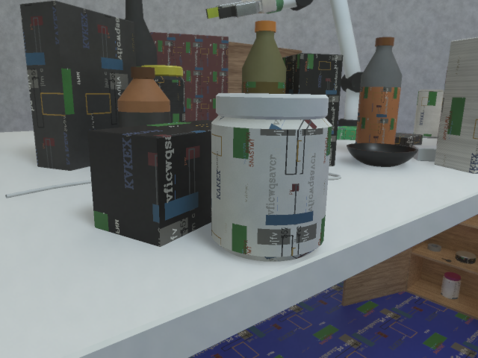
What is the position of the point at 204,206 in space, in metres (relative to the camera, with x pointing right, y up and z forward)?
(-0.028, -0.023, 0.303)

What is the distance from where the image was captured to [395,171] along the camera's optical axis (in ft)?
1.75

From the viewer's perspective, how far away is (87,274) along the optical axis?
0.22m

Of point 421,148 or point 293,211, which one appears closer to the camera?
point 293,211

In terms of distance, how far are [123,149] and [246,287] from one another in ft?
0.42

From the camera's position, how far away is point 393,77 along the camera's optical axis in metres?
0.62

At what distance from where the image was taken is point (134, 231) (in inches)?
10.80

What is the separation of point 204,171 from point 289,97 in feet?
0.34

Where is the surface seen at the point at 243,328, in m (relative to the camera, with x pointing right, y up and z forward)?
(0.002, -0.087, 0.218)

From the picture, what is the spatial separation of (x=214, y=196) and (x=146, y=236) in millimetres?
60

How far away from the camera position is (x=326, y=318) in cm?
171.9

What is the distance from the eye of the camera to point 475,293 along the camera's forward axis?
1885 millimetres

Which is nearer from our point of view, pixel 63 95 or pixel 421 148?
pixel 63 95

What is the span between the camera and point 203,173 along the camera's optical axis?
0.30m

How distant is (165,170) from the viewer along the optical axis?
257 mm

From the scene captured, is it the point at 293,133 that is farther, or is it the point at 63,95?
the point at 63,95

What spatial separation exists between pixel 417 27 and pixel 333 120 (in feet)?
11.10
